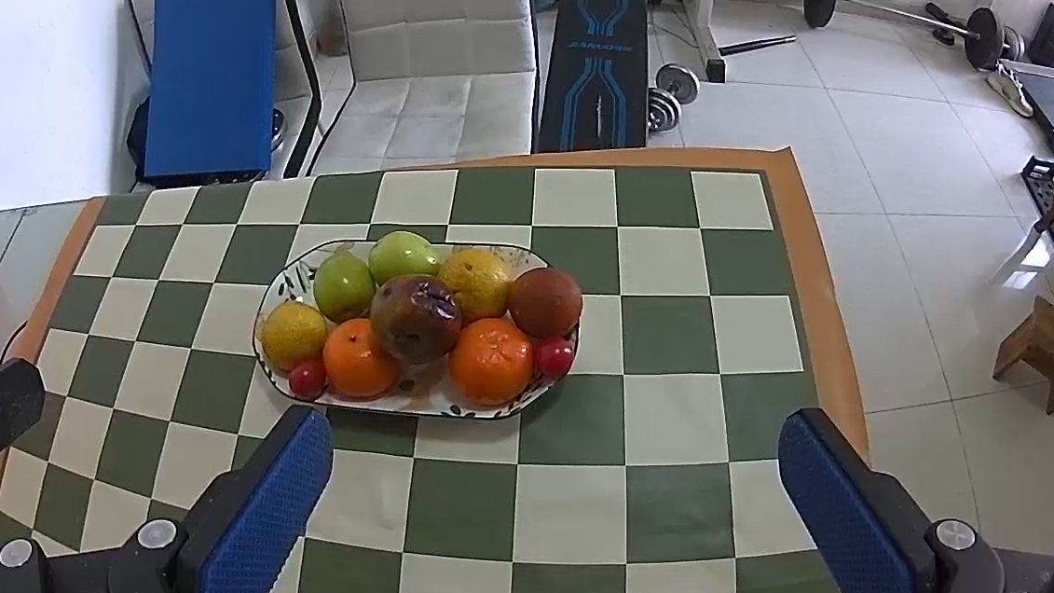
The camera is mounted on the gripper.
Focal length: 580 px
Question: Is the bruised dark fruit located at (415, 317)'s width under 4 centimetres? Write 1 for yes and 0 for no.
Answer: 0

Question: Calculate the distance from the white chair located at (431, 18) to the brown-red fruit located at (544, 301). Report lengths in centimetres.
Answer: 88.0 centimetres

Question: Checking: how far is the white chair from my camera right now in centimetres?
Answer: 109.3 centimetres

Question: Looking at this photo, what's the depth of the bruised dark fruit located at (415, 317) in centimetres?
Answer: 38.3 centimetres

